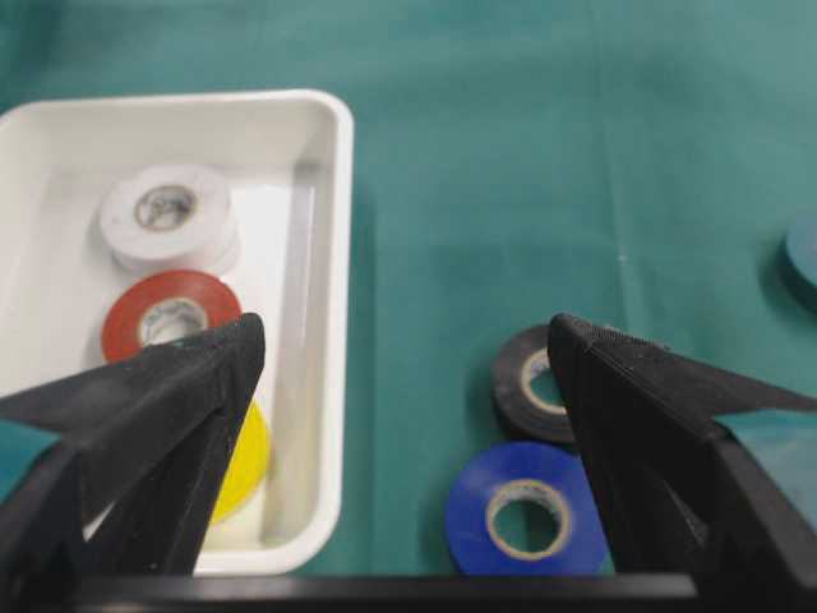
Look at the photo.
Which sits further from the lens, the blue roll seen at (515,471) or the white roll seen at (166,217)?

white roll

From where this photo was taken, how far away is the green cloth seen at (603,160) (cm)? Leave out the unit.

51.6

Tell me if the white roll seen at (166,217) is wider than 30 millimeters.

yes

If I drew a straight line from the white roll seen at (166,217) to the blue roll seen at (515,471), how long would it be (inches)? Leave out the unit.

10.2

